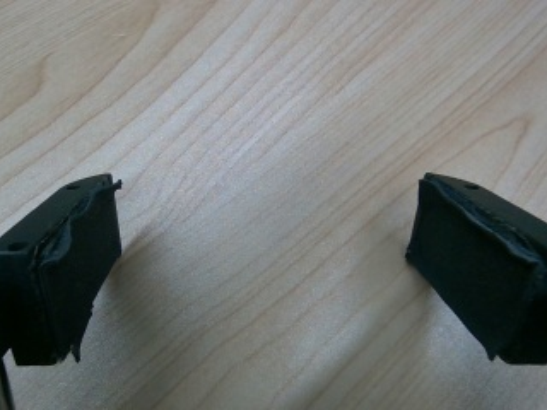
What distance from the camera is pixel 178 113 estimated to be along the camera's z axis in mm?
119

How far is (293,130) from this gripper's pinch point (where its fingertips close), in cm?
2.8

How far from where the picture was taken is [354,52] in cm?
13.5

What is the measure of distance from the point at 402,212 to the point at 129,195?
80mm

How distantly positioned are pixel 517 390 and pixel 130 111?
13.1 cm

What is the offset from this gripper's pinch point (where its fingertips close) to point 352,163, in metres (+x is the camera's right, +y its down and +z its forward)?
(0.024, -0.015, 0.004)

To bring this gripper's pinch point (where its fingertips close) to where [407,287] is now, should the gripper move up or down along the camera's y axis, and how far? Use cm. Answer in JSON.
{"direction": "down", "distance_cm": 2.0}

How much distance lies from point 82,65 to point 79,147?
0.04 m

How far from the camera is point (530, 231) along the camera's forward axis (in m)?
0.07

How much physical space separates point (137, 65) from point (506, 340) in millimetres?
129

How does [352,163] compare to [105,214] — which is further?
[352,163]

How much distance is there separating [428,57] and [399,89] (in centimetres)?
1.9

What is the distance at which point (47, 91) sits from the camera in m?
0.12

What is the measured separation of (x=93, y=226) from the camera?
77 mm

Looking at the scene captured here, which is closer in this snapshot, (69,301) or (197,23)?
(69,301)

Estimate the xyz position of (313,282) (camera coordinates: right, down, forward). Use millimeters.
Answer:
(10, 21, 100)

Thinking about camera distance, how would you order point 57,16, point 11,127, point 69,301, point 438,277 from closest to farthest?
point 69,301, point 438,277, point 11,127, point 57,16

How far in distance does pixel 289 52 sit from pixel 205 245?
7.7 centimetres

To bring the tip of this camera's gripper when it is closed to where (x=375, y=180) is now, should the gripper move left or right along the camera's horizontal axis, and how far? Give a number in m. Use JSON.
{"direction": "right", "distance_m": 0.031}

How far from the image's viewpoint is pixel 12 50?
0.417ft

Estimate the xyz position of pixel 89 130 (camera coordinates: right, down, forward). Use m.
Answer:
(-0.059, -0.024, 0.115)

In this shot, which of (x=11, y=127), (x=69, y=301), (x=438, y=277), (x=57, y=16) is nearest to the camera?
(x=69, y=301)

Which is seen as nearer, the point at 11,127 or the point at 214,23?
the point at 11,127

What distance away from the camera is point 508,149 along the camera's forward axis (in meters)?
0.12

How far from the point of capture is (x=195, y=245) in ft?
0.33

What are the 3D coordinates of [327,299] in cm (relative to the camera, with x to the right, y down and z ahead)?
(1.4, 2.5, 9.8)

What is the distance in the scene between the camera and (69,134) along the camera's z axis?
4.48 inches
